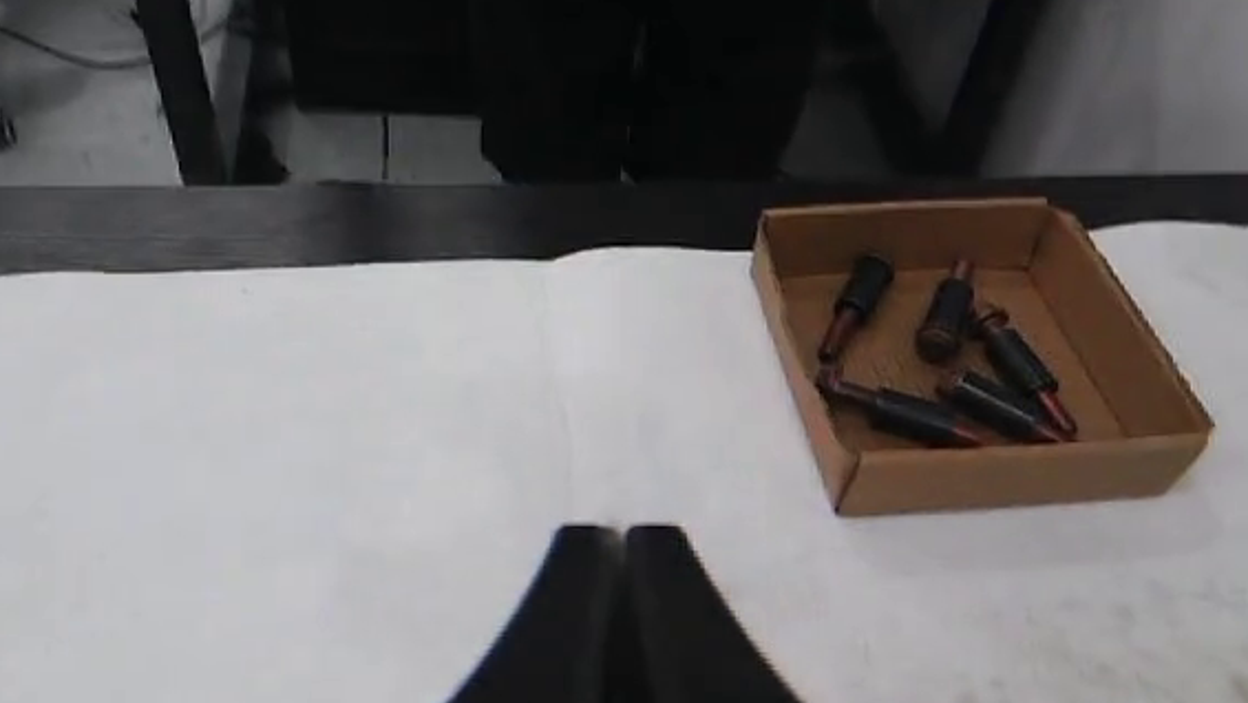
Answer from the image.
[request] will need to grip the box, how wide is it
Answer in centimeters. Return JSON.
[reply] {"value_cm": 16.8}
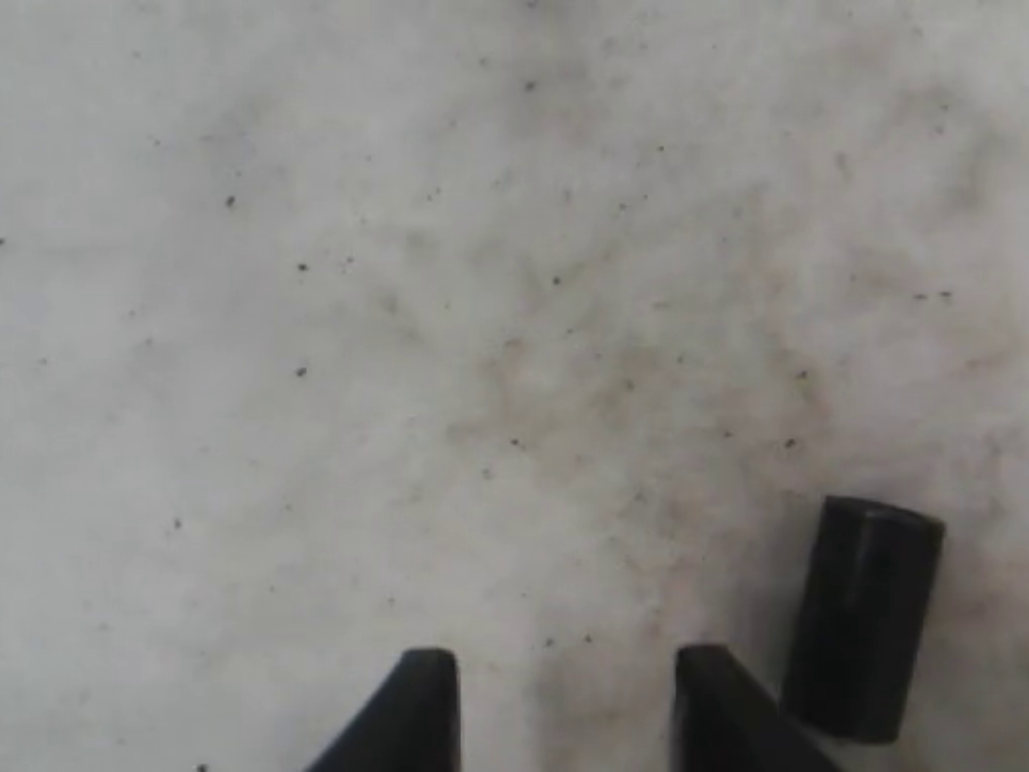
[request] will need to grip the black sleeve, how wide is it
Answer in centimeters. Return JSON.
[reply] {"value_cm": 1.7}
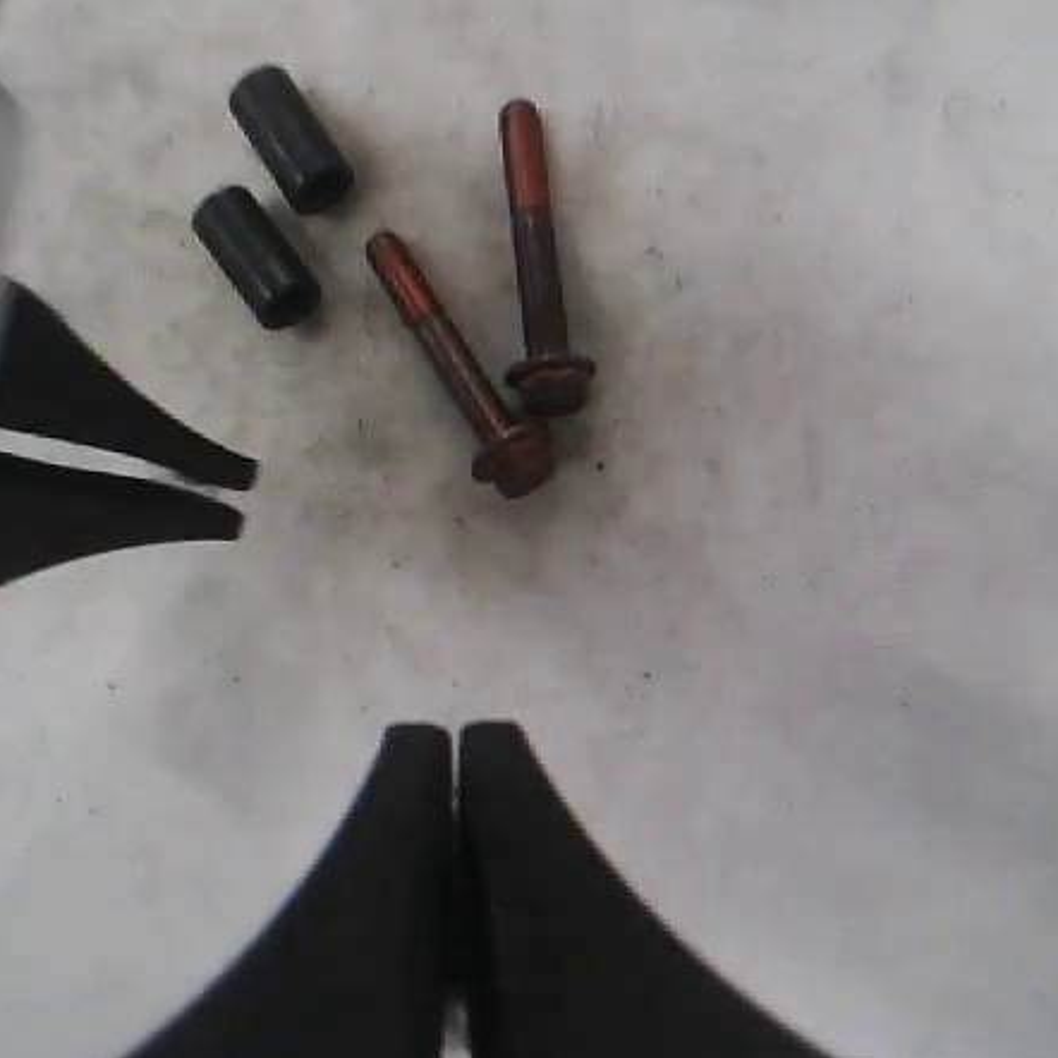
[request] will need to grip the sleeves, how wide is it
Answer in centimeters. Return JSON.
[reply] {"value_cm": 1.7}
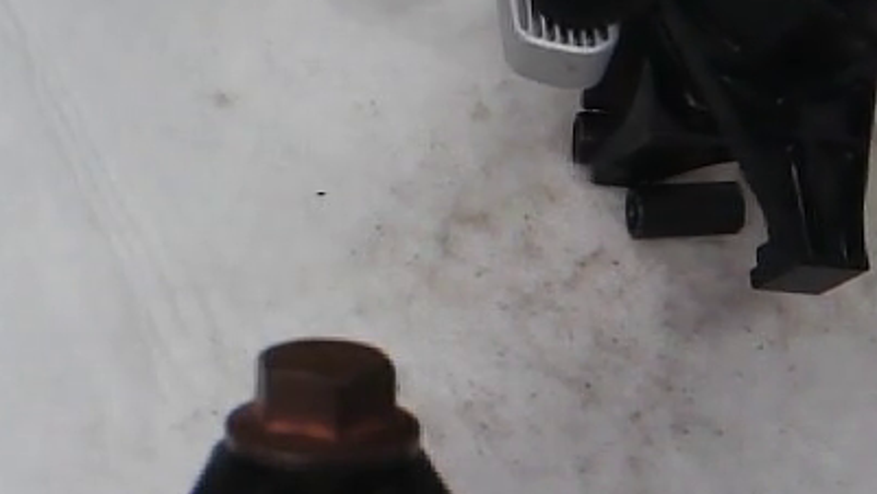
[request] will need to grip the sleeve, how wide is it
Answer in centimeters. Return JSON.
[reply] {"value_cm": 1.8}
